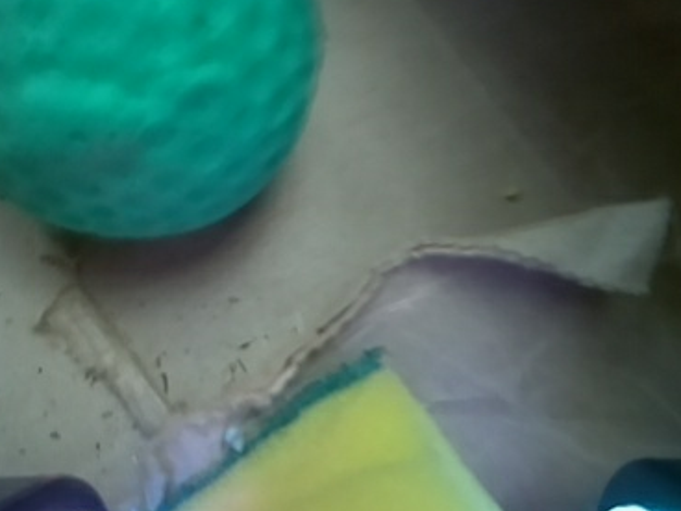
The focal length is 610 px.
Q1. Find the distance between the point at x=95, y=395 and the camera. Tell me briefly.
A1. Maybe 7.8cm.

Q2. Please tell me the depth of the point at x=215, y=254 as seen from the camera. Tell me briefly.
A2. The point at x=215, y=254 sits about 8.9cm away.

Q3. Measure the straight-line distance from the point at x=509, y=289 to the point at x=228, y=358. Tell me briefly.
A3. The distance is about 4.2cm.

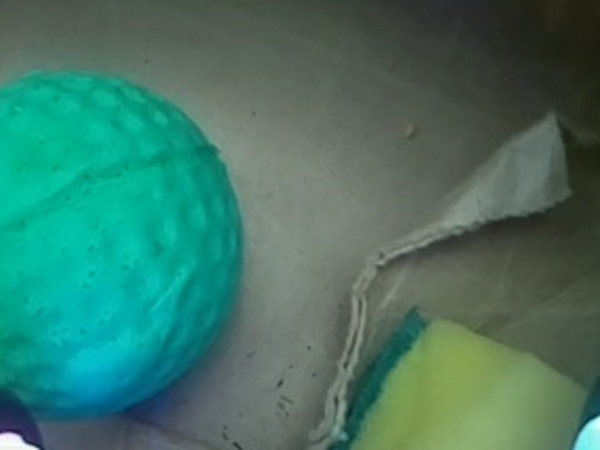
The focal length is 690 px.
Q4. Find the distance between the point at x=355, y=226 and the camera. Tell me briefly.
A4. Maybe 11.8cm.

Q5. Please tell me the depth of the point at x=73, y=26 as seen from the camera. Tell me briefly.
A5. The point at x=73, y=26 sits about 11.6cm away.

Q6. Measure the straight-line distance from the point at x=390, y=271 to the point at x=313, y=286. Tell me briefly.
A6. The distance is about 1.6cm.

